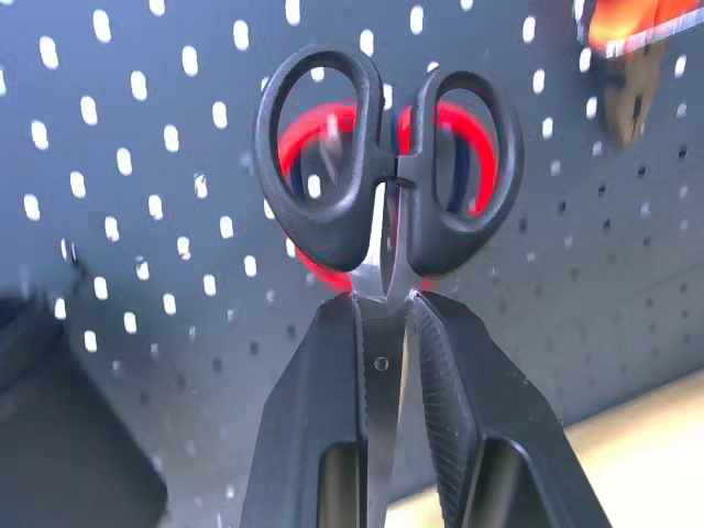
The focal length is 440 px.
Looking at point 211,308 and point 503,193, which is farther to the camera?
point 211,308

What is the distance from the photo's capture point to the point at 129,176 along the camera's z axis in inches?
7.12

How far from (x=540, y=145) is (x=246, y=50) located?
13.8 cm

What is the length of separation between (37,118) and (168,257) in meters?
0.073

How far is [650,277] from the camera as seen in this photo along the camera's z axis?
26.3cm

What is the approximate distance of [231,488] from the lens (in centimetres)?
28.4

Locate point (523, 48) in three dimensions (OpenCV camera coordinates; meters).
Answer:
(0.072, -0.092, 0.181)

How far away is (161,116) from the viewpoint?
173 mm

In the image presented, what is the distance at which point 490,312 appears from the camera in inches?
9.88

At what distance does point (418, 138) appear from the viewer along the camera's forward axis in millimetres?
96

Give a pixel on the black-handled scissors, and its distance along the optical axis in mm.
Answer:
[385, 165], 93 mm

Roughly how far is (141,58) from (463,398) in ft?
0.555

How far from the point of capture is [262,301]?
21.1cm

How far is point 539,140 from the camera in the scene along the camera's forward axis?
203mm

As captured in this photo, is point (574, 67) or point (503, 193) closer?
point (503, 193)

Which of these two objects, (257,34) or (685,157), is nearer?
(257,34)

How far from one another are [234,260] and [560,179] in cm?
16.4

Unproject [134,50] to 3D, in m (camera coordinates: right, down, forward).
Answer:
(-0.082, -0.082, 0.162)
